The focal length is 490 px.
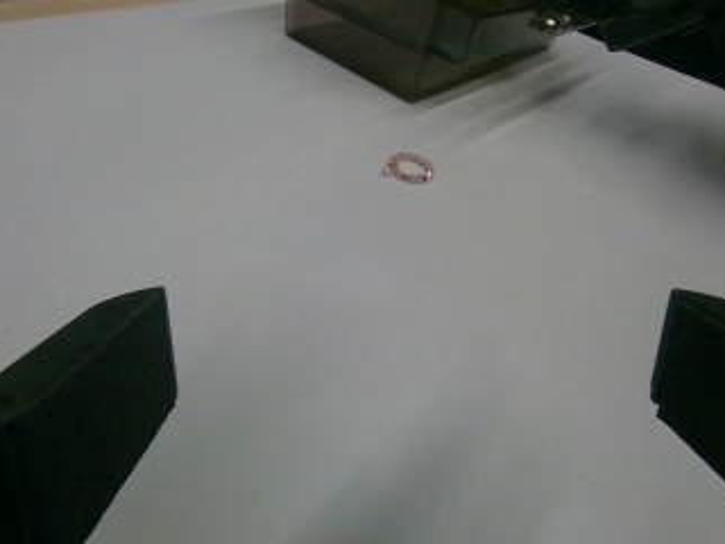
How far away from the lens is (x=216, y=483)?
14.9cm

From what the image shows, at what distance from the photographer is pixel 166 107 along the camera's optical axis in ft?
0.947

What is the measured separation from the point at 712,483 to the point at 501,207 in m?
0.160

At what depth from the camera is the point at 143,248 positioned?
0.692 ft

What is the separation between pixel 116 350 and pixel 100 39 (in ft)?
1.127

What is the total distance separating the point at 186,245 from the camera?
0.708 feet

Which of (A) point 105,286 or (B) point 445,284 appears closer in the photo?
(A) point 105,286

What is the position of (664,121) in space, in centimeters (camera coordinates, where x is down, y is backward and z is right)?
(-12.7, -40.7, 25.4)

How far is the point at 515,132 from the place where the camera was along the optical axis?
1.130 feet

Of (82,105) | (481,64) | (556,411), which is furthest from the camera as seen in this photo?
(481,64)

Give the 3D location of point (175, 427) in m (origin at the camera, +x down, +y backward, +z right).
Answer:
(0.050, -0.159, -0.060)

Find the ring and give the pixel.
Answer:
(411,171)

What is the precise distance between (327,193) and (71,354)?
20.0 centimetres

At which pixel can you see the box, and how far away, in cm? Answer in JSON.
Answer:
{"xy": [411, 39], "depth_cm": 32.1}

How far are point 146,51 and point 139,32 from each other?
3.0 centimetres

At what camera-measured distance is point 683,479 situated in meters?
0.177

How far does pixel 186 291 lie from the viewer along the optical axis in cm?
19.9

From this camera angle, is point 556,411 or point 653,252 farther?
point 653,252

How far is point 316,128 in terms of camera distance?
0.989 ft
